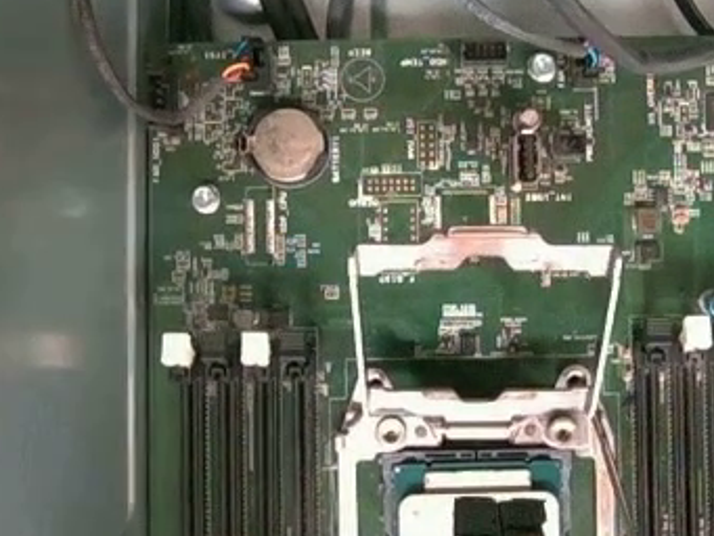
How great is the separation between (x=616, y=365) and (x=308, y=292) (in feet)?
0.288

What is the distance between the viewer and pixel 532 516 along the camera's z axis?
0.493 feet

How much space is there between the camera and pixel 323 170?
0.767 feet

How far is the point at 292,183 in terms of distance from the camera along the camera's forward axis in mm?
230

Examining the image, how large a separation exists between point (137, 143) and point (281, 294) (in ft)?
0.187

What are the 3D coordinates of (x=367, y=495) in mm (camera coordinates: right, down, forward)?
(3, 62, 233)

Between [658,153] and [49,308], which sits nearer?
[49,308]

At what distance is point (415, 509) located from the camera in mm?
224

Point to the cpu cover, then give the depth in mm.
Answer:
[488,252], 221 mm

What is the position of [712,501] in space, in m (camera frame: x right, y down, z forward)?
(0.097, 0.064, 0.222)

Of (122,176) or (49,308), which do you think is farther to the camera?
(122,176)

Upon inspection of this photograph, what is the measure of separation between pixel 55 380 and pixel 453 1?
0.489ft

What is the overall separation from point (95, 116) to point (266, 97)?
4.7cm

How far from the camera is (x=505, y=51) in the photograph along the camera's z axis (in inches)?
8.80

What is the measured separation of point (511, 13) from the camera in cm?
23.9

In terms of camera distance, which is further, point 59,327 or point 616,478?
point 616,478

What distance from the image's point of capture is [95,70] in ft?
0.692

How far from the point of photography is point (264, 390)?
23.2 centimetres
